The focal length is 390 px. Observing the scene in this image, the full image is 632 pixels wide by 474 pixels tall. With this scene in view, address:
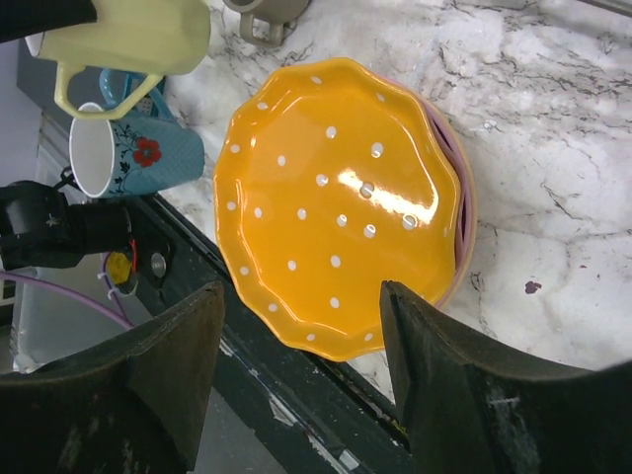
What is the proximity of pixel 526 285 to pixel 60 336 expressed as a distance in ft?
2.461

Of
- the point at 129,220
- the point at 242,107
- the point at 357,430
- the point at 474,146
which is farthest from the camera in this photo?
the point at 129,220

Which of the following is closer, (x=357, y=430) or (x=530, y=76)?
(x=530, y=76)

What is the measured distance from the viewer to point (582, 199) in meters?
0.221

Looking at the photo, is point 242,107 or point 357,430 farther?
point 357,430

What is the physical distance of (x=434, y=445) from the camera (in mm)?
87

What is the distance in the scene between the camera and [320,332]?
28.0 cm

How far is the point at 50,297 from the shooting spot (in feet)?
2.265

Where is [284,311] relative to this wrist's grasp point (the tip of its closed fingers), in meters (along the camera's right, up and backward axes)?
(-0.021, -0.036, -0.150)

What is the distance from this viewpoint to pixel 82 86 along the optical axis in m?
0.454

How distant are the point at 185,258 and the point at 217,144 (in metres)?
0.140

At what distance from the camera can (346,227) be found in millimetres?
258

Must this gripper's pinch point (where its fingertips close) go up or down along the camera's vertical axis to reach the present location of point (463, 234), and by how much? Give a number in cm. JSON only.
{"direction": "up", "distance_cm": 2.3}

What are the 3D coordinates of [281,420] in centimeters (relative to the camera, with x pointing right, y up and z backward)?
(-3.7, -17.9, -38.1)

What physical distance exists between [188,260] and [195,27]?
24.5cm

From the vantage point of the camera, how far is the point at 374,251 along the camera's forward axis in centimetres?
24.8

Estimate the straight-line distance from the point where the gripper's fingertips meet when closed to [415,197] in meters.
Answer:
0.108

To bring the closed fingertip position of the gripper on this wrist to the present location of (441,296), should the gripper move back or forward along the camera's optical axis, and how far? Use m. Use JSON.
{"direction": "forward", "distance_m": 0.066}

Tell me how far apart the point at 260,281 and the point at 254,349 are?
0.385ft

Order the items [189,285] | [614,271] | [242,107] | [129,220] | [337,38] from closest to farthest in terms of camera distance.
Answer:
[614,271]
[242,107]
[337,38]
[189,285]
[129,220]

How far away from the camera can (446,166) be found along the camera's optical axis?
8.02 inches

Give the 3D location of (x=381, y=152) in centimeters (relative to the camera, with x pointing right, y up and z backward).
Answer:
(3.8, 5.3, -23.5)

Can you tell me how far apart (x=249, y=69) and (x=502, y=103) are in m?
0.225

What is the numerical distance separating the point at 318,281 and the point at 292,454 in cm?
20.8

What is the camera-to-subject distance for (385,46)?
0.278 m

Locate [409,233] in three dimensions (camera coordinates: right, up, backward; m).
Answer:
(0.054, 0.004, -0.232)

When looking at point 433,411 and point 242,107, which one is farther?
point 242,107
